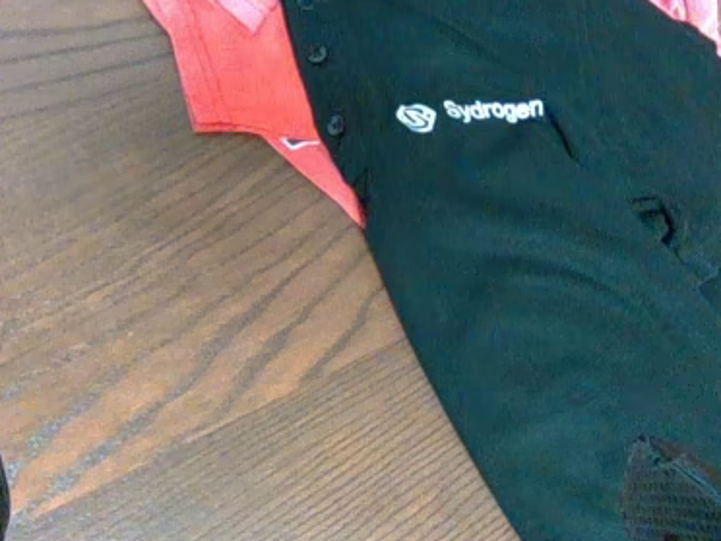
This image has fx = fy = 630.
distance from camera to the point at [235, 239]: 0.330 meters.
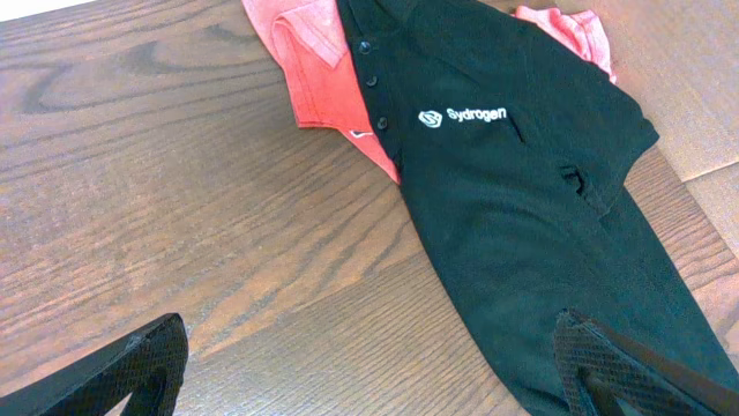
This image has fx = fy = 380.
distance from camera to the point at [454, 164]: 0.338 meters.
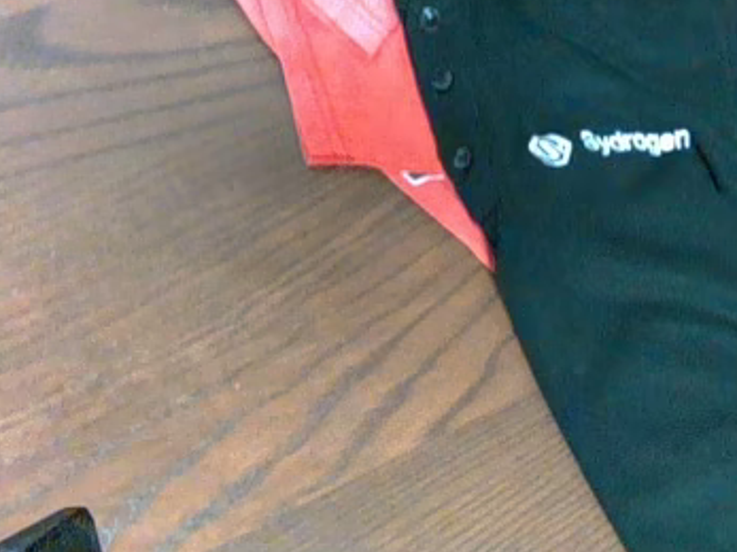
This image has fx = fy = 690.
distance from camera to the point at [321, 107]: 0.363 meters.
